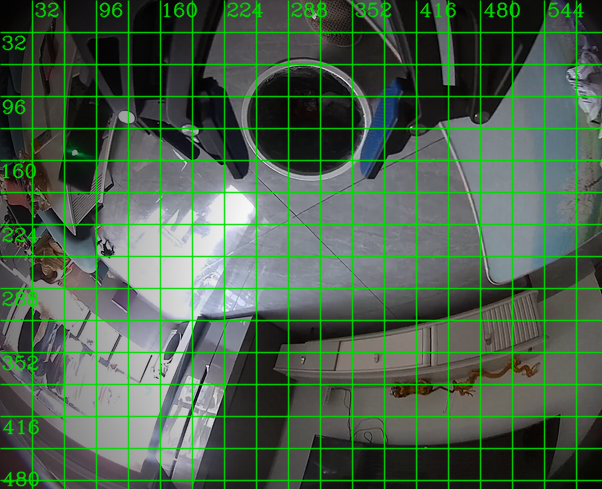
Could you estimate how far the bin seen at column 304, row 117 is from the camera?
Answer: around 55.1 cm
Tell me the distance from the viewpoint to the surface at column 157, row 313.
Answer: around 303.2 cm
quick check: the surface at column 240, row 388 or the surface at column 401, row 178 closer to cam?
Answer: the surface at column 401, row 178
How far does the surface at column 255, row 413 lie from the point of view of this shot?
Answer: around 133.2 cm
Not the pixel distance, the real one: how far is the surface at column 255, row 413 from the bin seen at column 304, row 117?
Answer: around 186.2 cm
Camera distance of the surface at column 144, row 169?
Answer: around 94.0 cm
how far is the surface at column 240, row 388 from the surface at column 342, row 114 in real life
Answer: around 172.7 cm
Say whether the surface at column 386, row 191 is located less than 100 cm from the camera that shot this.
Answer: yes
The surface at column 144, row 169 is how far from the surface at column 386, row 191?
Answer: around 112.6 cm
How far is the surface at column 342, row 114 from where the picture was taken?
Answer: around 51.3 cm
